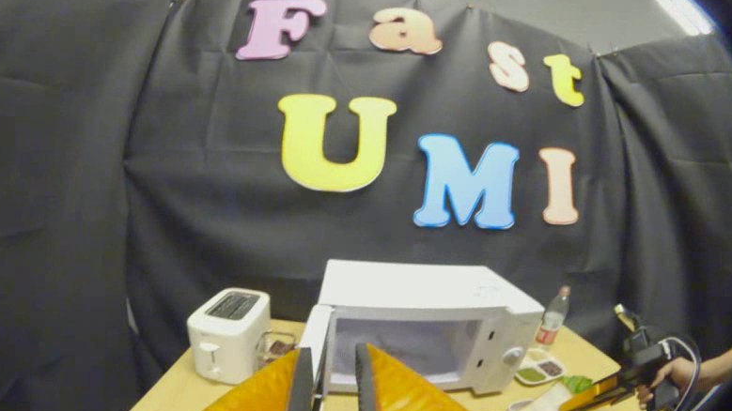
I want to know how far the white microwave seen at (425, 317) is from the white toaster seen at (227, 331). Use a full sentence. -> The white toaster seen at (227, 331) lies at a distance from the white microwave seen at (425, 317) of about 365 mm.
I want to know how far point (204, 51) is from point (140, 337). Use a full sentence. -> Point (140, 337) lies at a distance from point (204, 51) of about 1151 mm.
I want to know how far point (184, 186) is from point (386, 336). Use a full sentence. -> Point (386, 336) lies at a distance from point (184, 186) of about 722 mm.
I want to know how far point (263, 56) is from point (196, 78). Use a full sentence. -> Point (196, 78) lies at a distance from point (263, 56) of about 229 mm.
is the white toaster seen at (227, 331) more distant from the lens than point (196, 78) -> no
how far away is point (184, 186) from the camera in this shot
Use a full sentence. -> Measured from the camera, point (184, 186) is 756 mm away.
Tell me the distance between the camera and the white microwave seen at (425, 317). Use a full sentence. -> The z-distance from the camera to the white microwave seen at (425, 317) is 480 mm.
